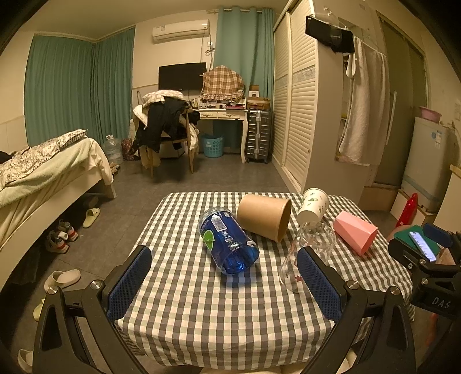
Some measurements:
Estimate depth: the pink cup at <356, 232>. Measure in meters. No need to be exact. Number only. 0.27
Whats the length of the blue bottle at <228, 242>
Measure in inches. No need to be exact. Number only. 5
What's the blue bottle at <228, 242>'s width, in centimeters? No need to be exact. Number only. 6
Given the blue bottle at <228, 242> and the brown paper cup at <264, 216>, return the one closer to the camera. blue bottle
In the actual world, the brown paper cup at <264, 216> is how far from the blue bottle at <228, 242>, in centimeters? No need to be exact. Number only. 9
